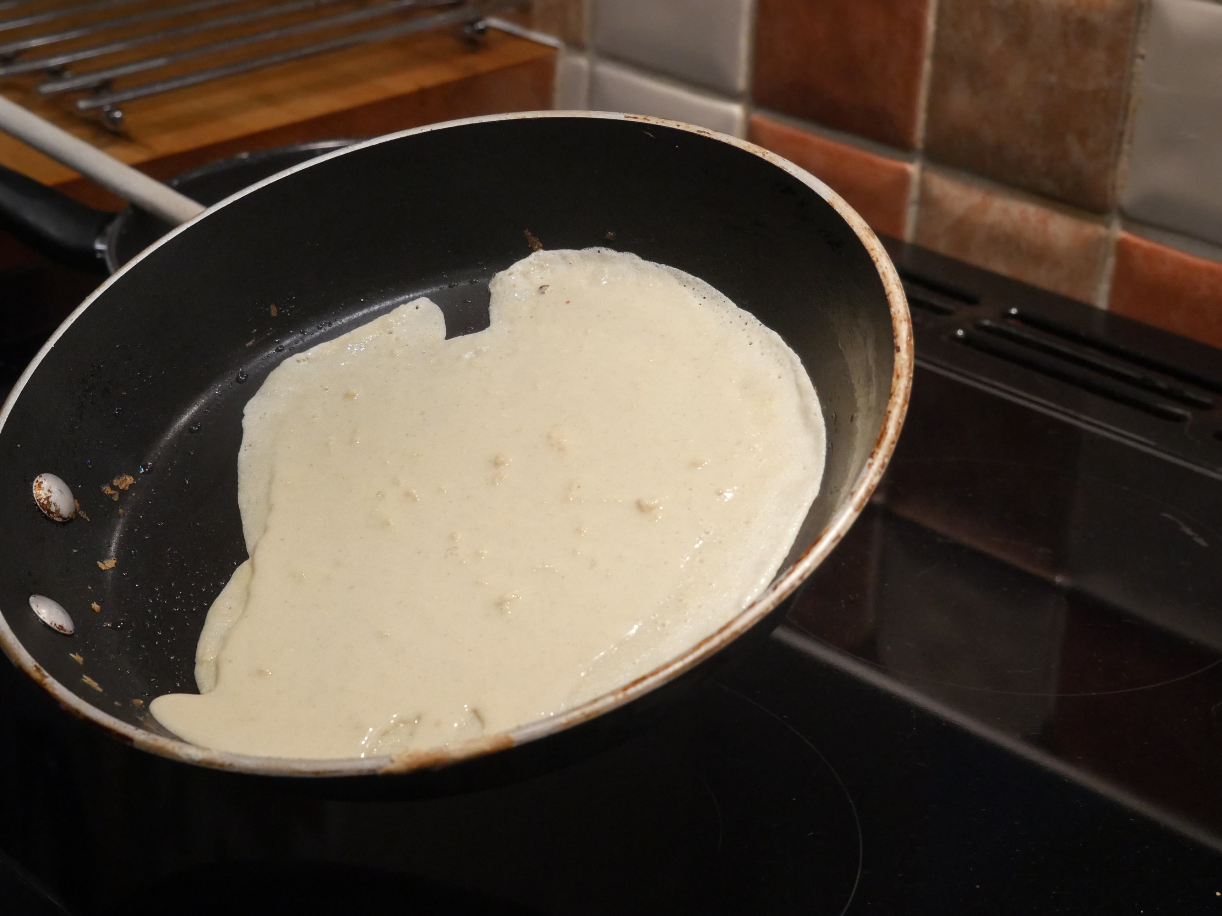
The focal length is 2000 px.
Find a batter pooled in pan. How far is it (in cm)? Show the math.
Pixel: (500, 513)
Edges: (153, 703), (794, 356)
Size in the image = sqrt((794 - 153)**2 + (703 - 356)**2) = 729 px
True size ~ 24.4 cm
Depth = focal length * true size / size in the image = 2000 * 24.4 / 729 = 66.9 cm
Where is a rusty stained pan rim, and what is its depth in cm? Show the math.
Pixel: (564, 716)
Edges: (22, 670), (909, 358)
Size in the image = sqrt((909 - 22)**2 + (670 - 358)**2) = 940 px
True size ~ 26.2 cm
Depth = focal length * true size / size in the image = 2000 * 26.2 / 940 = 55.7 cm
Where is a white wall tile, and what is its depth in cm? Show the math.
Pixel: (661, 99)
Edges: (592, 81), (745, 121)
Size in the image = sqrt((745 - 592)**2 + (121 - 81)**2) = 158 px
True size ~ 7.9 cm
Depth = focal length * true size / size in the image = 2000 * 7.9 / 158 = 100.0 cm
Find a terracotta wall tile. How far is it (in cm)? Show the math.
Pixel: (1012, 235)
Edges: (921, 203), (1100, 268)
Size in the image = sqrt((1100 - 921)**2 + (268 - 203)**2) = 190 px
True size ~ 8.4 cm
Depth = focal length * true size / size in the image = 2000 * 8.4 / 190 = 88.4 cm
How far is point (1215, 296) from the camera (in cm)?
81.9
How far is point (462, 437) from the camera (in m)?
0.706
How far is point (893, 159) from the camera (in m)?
0.910
